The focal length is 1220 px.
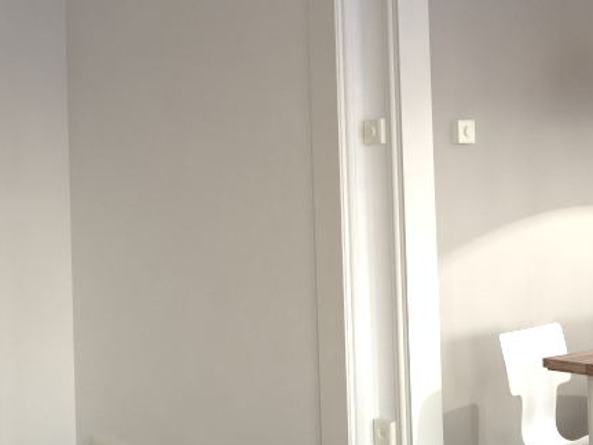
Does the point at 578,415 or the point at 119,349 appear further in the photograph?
the point at 119,349

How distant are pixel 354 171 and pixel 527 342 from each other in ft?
2.82

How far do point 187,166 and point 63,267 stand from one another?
112 cm

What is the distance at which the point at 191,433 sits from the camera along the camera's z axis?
16.5 feet

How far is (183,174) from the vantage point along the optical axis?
499cm

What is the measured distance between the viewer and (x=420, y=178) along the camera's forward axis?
423 cm

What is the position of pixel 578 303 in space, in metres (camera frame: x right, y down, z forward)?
(1.12, 0.32, 4.99)

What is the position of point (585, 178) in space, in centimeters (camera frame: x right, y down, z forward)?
(116, -18, 502)

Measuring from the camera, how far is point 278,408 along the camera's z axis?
15.0 feet

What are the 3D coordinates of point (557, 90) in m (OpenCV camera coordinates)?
(1.04, -0.53, 4.92)

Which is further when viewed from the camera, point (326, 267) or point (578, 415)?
point (578, 415)

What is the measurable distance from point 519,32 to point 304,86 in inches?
38.1

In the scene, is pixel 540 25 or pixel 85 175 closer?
pixel 540 25

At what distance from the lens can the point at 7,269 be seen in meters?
5.57

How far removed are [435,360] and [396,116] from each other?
848 mm

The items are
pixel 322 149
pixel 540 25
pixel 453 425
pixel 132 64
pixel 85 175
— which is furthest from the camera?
pixel 85 175

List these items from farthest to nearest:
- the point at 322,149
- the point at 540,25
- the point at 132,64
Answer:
the point at 132,64 > the point at 540,25 > the point at 322,149

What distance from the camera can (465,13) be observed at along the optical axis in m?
4.59

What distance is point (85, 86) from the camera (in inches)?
220

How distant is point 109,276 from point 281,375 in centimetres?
128

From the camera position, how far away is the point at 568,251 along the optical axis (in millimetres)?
4957

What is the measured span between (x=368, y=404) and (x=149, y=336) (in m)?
1.30

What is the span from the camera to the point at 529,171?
189 inches
